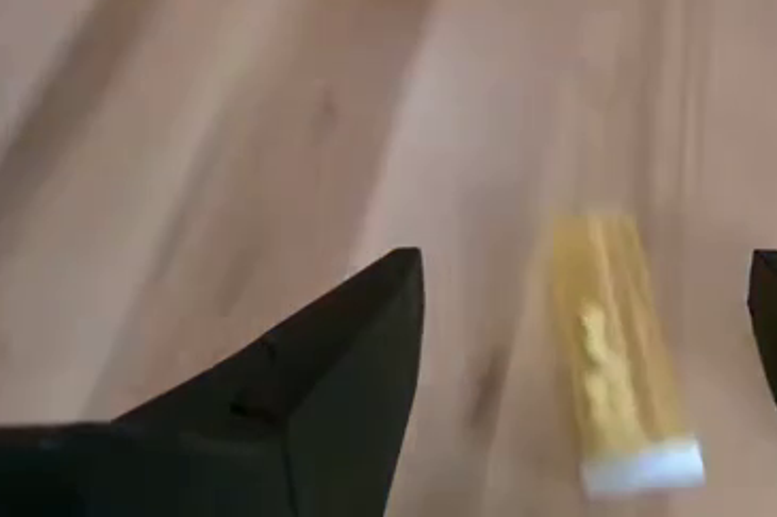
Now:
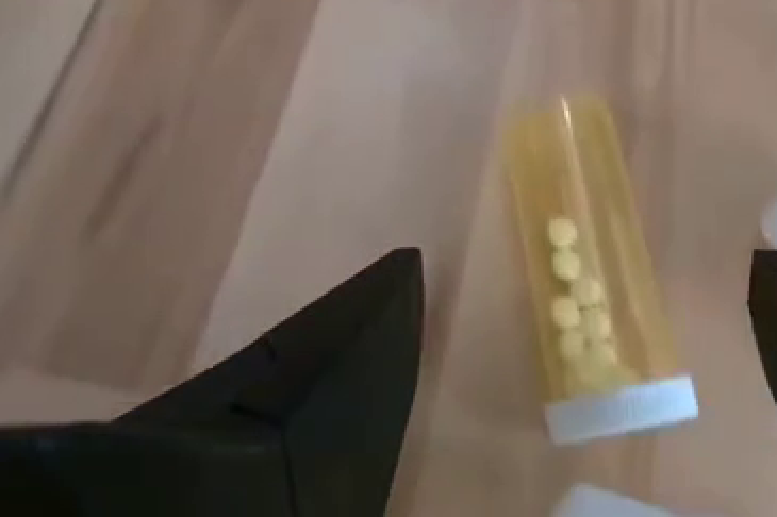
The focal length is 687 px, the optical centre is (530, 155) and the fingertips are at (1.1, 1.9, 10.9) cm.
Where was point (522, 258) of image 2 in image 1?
[561, 343]
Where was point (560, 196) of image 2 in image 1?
[592, 290]
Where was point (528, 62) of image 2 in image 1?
[565, 171]
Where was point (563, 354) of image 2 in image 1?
[594, 422]
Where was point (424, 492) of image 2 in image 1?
out of view
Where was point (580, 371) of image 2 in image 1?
[608, 437]
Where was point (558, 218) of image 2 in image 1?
[590, 303]
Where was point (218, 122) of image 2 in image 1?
[315, 228]
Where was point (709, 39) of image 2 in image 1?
[714, 151]
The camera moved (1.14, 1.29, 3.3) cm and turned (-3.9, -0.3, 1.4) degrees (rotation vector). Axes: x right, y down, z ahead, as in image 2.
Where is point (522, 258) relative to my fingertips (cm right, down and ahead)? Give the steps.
In image 1: (561, 343)
Lens distortion: small
Corrected for the turn = (561, 343) rotated by (3.9, 0.3, -1.4) degrees = (568, 293)
Parallax in x = 568 − 522 = 46 px
Pixels from centre = 568 − 530 = 38 px
Depth = (focal length × move right − pixels from centre × move ahead) ÷ parallax = (687 × 1.14 − 38 × 3.3) ÷ 46 = (783.18 − 125.4) ÷ 46 = 657.78 ÷ 46 = 14.3 cm
Right of the camera = (x − centre x) × depth ÷ focal length = (522 − 530) × 14.3 ÷ 687 = -0.2 cm
Down from the camera = (y − centre y) × depth ÷ focal length = (258 − 155) × 14.3 ÷ 687 = 2.1 cm
From the fingertips = (right, down, depth) − fingertips = (-0.2, 2.1, 14.3) − (1.1, 1.9, 10.9) = (-1.3, 0.2, 3.4) cm
Between the fingers? no
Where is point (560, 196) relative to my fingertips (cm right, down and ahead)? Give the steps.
In image 1: (592, 290)
Lens distortion: small
Corrected for the turn = (592, 290) rotated by (3.9, 0.3, -1.4) degrees = (598, 240)
Parallax in y = 240 − 196 = 44 px
Pixels from centre = 240 − 155 = 85 px
Depth = (focal length × move down − pixels from centre × move ahead) ÷ parallax = (687 × 1.29 − 85 × 3.3) ÷ 44 = (886.23 − 280.5) ÷ 44 = 605.73 ÷ 44 = 13.8 cm
Right of the camera = (x − centre x) × depth ÷ focal length = (560 − 530) × 13.8 ÷ 687 = 0.6 cm
Down from the camera = (y − centre y) × depth ÷ focal length = (196 − 155) × 13.8 ÷ 687 = 0.8 cm
From the fingertips = (right, down, depth) − fingertips = (0.6, 0.8, 13.8) − (1.1, 1.9, 10.9) = (-0.5, -1.1, 2.9) cm
Between the fingers? no
